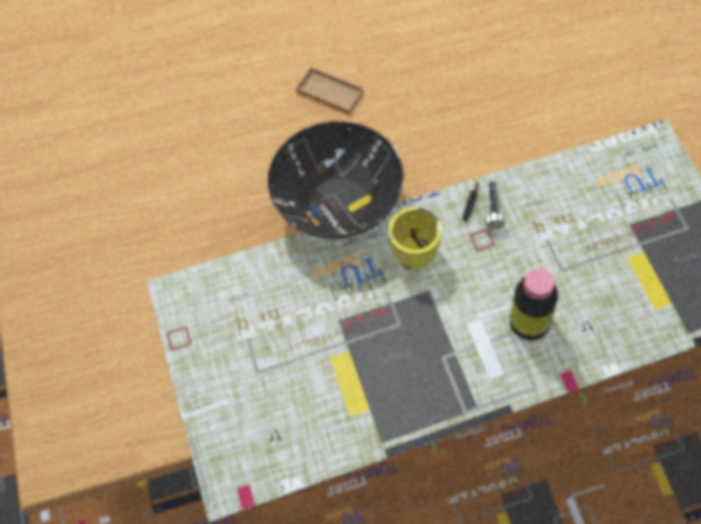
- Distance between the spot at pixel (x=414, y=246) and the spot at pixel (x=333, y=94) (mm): 246
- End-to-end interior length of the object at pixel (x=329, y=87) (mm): 74
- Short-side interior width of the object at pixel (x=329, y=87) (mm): 36
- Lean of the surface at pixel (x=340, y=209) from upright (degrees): 90
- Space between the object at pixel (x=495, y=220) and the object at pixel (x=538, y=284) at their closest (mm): 97
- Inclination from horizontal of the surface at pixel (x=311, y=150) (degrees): 55
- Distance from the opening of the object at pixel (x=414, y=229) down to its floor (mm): 53
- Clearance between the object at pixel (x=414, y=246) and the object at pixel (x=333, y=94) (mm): 191
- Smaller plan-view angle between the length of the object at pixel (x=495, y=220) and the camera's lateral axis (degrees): 89
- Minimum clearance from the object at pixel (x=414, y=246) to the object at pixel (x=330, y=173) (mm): 7
